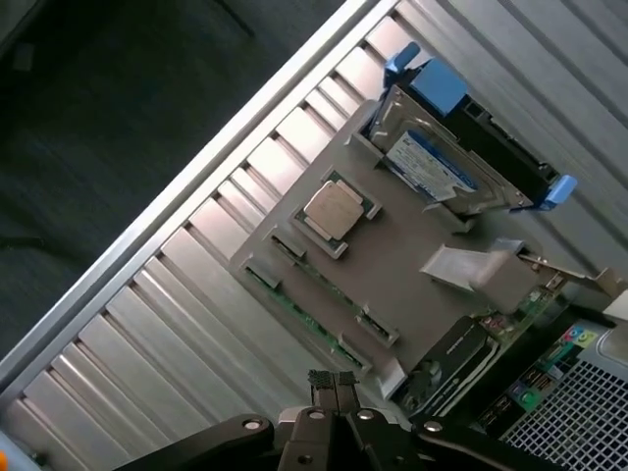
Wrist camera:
Prompt: Please compute the straight-line distance between the surface at x=41, y=19 and the processor seen at x=333, y=209.
Response: 150.2 cm

Prompt: Along the viewing direction, how far away is the surface at x=41, y=19?
Response: 128.4 cm

Prompt: Looking at this photo, what's the depth of the surface at x=267, y=273?
Response: 34.5 cm

Prompt: Compute the depth of the hard drive seen at x=431, y=167 in camera coordinates.
Response: 27.1 cm

Prompt: Looking at this photo, what's the depth of the surface at x=348, y=384?
Response: 14.2 cm

Prompt: How far does the surface at x=404, y=100 lie from the point of view of this shot?
Response: 21.6 cm

